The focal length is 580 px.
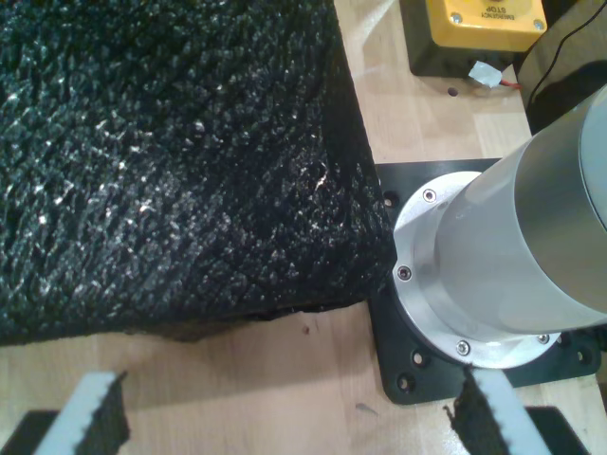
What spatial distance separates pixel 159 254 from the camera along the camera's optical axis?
0.23 m

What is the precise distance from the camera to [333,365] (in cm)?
32.7

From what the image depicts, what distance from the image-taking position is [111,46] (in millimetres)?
252

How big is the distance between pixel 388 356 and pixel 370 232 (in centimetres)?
10.7

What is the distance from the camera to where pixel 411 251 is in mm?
343

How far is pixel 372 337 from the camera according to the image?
1.107 feet

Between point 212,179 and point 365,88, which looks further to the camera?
point 365,88

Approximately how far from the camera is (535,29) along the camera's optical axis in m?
0.36

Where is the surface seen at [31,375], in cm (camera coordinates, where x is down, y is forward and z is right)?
(7.1, 28.8, -13.5)

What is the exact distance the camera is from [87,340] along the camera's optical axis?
299 millimetres

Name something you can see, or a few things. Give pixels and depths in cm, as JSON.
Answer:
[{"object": "yellow emergency-stop box", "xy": [485, 24], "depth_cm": 35.3}]

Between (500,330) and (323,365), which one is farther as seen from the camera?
(323,365)

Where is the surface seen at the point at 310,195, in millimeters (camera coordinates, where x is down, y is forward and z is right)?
(-16, 249, 3)

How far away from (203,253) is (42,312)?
0.06 metres

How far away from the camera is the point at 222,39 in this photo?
26.7cm

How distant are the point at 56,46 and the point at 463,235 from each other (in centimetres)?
20.9

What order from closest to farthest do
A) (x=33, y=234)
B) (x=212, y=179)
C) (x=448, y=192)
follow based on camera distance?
(x=33, y=234) → (x=212, y=179) → (x=448, y=192)

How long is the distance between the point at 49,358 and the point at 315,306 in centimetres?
14.3
